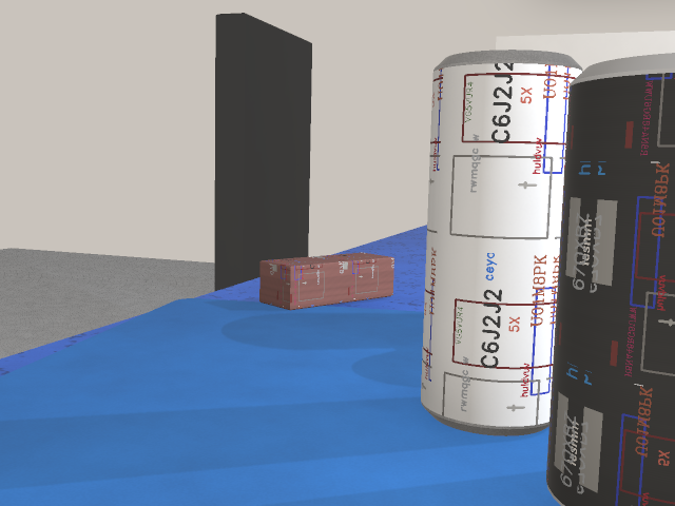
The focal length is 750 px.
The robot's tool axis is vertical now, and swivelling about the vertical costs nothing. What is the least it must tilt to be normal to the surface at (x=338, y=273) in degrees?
90

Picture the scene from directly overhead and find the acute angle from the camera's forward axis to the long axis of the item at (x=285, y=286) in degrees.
49

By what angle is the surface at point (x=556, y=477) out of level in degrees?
90

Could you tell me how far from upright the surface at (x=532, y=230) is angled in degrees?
0

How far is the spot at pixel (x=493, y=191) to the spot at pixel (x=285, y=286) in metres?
0.251

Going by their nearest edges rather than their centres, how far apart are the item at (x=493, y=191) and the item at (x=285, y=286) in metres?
0.189

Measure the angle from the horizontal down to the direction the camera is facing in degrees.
7

